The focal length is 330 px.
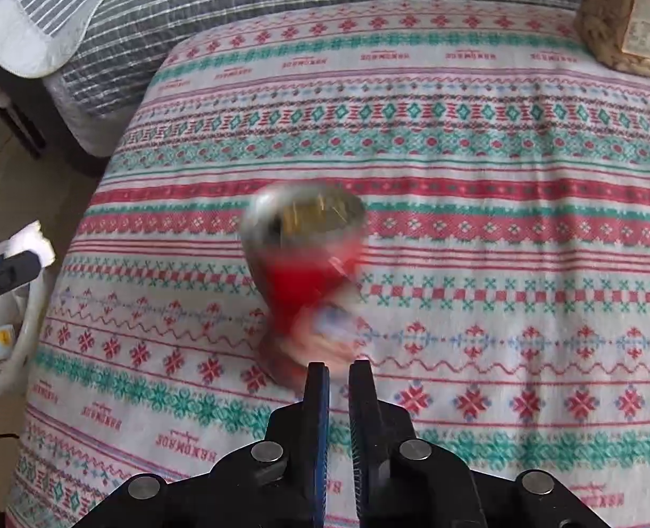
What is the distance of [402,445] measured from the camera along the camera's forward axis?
7.7 cm

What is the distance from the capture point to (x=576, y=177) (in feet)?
0.645

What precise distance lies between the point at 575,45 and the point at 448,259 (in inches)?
10.11

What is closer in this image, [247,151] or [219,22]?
[247,151]

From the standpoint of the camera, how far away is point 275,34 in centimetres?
32.5

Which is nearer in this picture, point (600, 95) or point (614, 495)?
point (614, 495)

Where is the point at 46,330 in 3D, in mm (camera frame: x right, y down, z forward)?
(-242, 58, 252)

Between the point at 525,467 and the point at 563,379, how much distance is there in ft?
0.162

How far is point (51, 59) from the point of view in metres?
0.434

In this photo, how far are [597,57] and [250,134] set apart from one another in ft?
1.022

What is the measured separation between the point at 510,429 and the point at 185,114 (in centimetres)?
34.9

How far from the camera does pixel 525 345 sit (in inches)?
6.74

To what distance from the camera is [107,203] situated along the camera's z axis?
289mm

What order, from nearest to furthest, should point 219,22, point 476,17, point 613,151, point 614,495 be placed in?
point 614,495, point 613,151, point 476,17, point 219,22

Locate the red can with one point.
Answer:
(305, 275)

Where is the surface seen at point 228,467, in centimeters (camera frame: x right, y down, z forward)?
(-2.1, 4.5, 7.1)

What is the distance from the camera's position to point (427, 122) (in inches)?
9.47

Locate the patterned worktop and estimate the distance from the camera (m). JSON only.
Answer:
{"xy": [521, 206], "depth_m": 0.201}

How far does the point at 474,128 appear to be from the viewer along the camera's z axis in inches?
9.05
